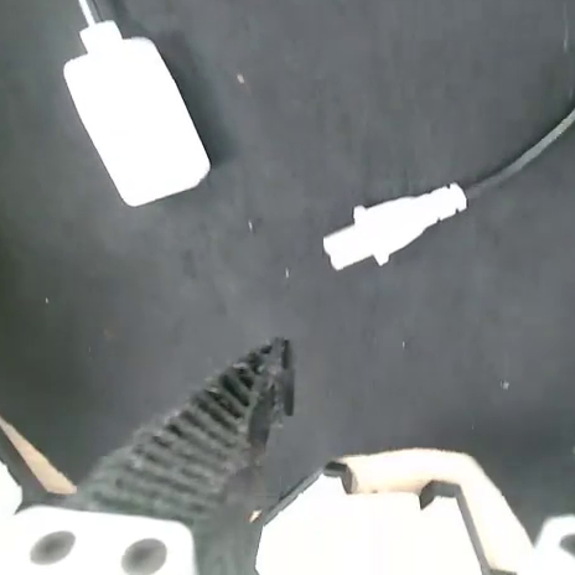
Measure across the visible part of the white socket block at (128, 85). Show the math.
True size ~ 3.3 cm
Edge pixels: (76, 112), (166, 67)
Apparent size = sqrt((166 - 76)**2 + (112 - 67)**2) = 101 px
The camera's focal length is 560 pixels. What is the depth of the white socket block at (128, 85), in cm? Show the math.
Depth = focal length * true size / apparent size = 560 * 3.3 / 101 = 18.3 cm
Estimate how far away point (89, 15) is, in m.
0.188
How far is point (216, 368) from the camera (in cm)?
24.6
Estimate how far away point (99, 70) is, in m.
0.181
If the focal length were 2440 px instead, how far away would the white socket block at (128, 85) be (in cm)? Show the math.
Depth = focal length * true size / apparent size = 2440 * 3.3 / 101 = 79.7 cm
